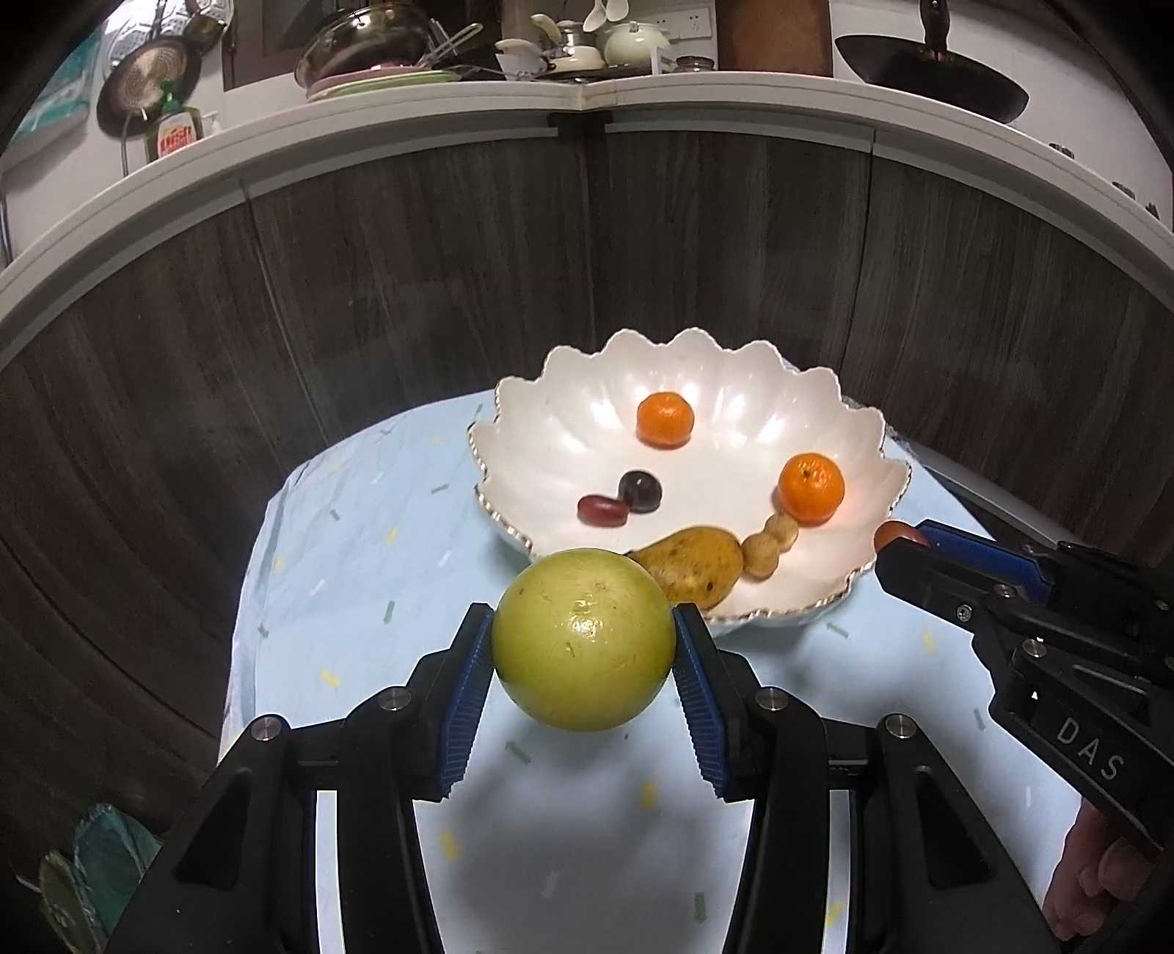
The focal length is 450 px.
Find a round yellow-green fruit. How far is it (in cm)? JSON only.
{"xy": [585, 634], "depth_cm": 9.1}
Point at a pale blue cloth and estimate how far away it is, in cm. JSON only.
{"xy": [569, 842], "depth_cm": 16.0}
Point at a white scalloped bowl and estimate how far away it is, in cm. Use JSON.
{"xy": [560, 439], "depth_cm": 34.3}
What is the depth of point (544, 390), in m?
0.340
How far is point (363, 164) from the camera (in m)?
0.311
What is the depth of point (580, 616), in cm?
9.3
